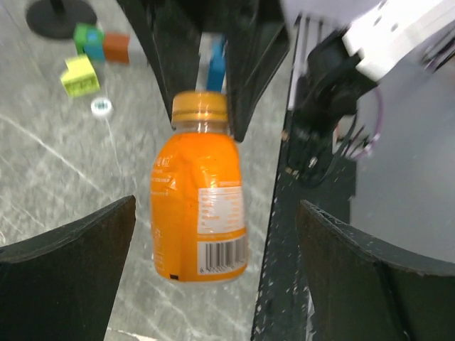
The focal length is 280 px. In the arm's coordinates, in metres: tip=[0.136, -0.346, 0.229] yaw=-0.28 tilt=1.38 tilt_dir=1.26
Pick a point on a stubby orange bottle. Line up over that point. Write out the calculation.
Stubby orange bottle: at (196, 195)
Going straight down, the gripper lands at: (213, 211)
Gap right in the image ~ -0.011 m
Gap up in the image ~ 0.008 m
Image right, in the arm's axes = (cos(yaw), sin(yaw)) = (cos(-0.28), sin(-0.28)) = (0.961, -0.276)
Image up, in the arm's axes = (-sin(yaw), cos(yaw)) = (0.276, 0.961)
Move = gap right * image right + gap up * image up = -0.011 * (0.961, -0.276) + 0.008 * (0.276, 0.961) = (-0.008, 0.011) m
New position = tip + move = (0.136, -0.346) + (-0.008, 0.011) = (0.128, -0.335) m
Length of the move = sqrt((-0.008)**2 + 0.011**2) = 0.014 m
Already lined up (within 0.02 m)? 0.014 < 0.02, so yes
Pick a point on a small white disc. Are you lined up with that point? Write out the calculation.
Small white disc: at (102, 106)
Going straight down, the gripper lands at: (213, 211)
Gap right in the image ~ -0.151 m
Gap up in the image ~ 0.219 m
Image right, in the arm's axes = (cos(yaw), sin(yaw)) = (cos(-0.28), sin(-0.28)) = (0.961, -0.276)
Image up, in the arm's axes = (-sin(yaw), cos(yaw)) = (0.276, 0.961)
Move = gap right * image right + gap up * image up = -0.151 * (0.961, -0.276) + 0.219 * (0.276, 0.961) = (-0.085, 0.252) m
New position = tip + move = (0.136, -0.346) + (-0.085, 0.252) = (0.051, -0.094) m
Length of the move = sqrt((-0.085)**2 + 0.252**2) = 0.266 m
Lined up (within 0.02 m)? 0.266 >= 0.02, so no
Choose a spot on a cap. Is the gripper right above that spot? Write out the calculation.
Cap: at (192, 106)
Going straight down, the gripper lands at: (213, 211)
Gap right in the image ~ -0.018 m
Gap up in the image ~ 0.057 m
Image right, in the arm's axes = (cos(yaw), sin(yaw)) = (cos(-0.28), sin(-0.28)) = (0.961, -0.276)
Image up, in the arm's axes = (-sin(yaw), cos(yaw)) = (0.276, 0.961)
Move = gap right * image right + gap up * image up = -0.018 * (0.961, -0.276) + 0.057 * (0.276, 0.961) = (-0.002, 0.060) m
New position = tip + move = (0.136, -0.346) + (-0.002, 0.060) = (0.134, -0.286) m
Length of the move = sqrt((-0.002)**2 + 0.060**2) = 0.060 m
Lined up (within 0.02 m)? 0.060 >= 0.02, so no
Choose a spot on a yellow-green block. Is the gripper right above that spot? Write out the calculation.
Yellow-green block: at (79, 81)
Going straight down, the gripper lands at: (213, 211)
Gap right in the image ~ -0.188 m
Gap up in the image ~ 0.253 m
Image right, in the arm's axes = (cos(yaw), sin(yaw)) = (cos(-0.28), sin(-0.28)) = (0.961, -0.276)
Image up, in the arm's axes = (-sin(yaw), cos(yaw)) = (0.276, 0.961)
Move = gap right * image right + gap up * image up = -0.188 * (0.961, -0.276) + 0.253 * (0.276, 0.961) = (-0.111, 0.295) m
New position = tip + move = (0.136, -0.346) + (-0.111, 0.295) = (0.025, -0.051) m
Length of the move = sqrt((-0.111)**2 + 0.295**2) = 0.315 m
Lined up (within 0.02 m)? 0.315 >= 0.02, so no
